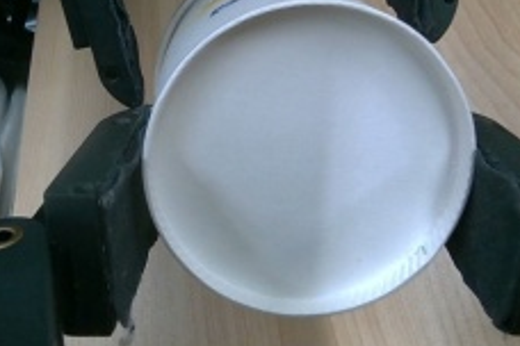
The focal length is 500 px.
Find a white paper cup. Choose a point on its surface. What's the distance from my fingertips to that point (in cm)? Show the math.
Where the fingertips would meet: pixel (291, 144), depth ≈ 11.2 cm
White paper cup: pixel (309, 155), depth ≈ 8.1 cm
Ahead = object depth − fingertip depth = 8.1 − 11.2 = -3.1 cm
Right of the fingertips ≈ 0.0 cm
Down from the fingertips ≈ 0.0 cm
Total distance = √(ahead² + right² + down²) = √((-3.1)² + 0.0² + 0.0²) = 3.1 cm
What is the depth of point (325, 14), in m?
0.075
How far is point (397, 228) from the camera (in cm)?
8.4
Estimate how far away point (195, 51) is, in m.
0.076
